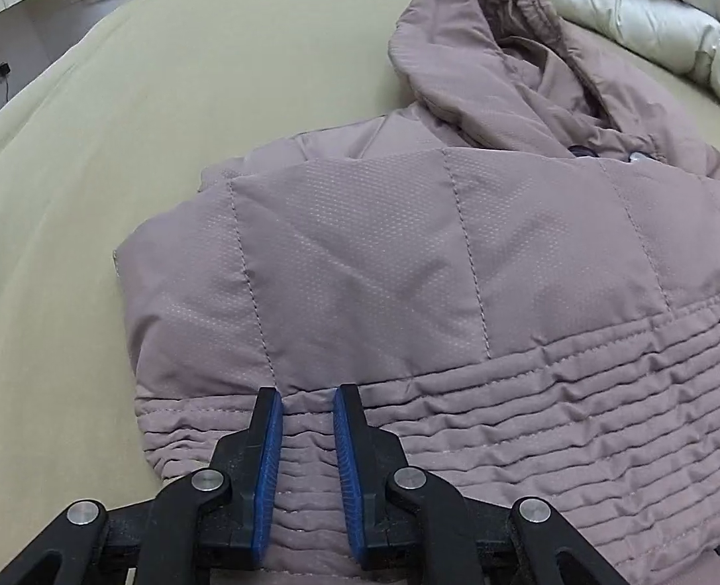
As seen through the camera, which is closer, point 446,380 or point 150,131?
point 446,380

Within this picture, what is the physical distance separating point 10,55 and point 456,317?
207.8cm

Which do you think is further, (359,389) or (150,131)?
(150,131)

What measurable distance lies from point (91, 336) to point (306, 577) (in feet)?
0.376

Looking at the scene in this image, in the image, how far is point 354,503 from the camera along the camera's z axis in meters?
0.075

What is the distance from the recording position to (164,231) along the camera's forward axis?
0.129m

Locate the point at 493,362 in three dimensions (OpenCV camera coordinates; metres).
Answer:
(0.040, 0.020, 0.114)

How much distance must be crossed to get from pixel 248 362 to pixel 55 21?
2227 millimetres

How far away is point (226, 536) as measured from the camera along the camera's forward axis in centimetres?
6.1

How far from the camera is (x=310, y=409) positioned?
0.113 meters

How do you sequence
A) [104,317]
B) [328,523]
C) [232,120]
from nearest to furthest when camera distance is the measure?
[328,523] < [104,317] < [232,120]

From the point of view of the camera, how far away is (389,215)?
120mm

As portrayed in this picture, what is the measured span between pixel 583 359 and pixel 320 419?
0.083 m

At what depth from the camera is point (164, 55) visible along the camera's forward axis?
301 millimetres

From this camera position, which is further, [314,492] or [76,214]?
[76,214]

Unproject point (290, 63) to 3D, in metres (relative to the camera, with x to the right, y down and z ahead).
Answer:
(-0.045, -0.163, 0.255)

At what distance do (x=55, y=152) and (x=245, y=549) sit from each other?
0.283 m

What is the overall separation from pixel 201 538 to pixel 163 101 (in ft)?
0.886

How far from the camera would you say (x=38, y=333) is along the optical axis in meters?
0.128

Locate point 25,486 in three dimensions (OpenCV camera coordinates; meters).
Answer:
(-0.111, 0.066, 0.091)

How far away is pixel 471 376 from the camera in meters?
0.113

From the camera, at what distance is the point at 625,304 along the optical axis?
0.117 meters

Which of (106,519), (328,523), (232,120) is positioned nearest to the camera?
(106,519)
